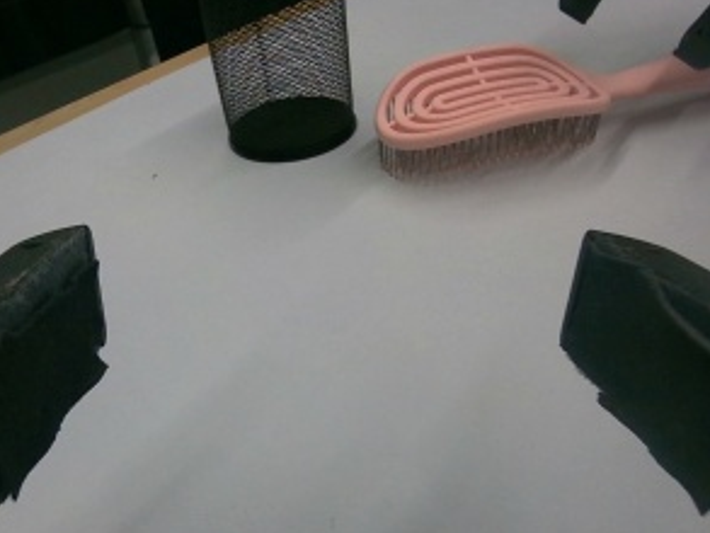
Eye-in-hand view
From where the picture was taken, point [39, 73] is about 1526 mm away.
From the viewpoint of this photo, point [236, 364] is 190 mm away.
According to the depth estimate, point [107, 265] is 244 mm from the camera.
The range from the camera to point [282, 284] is 224 mm.
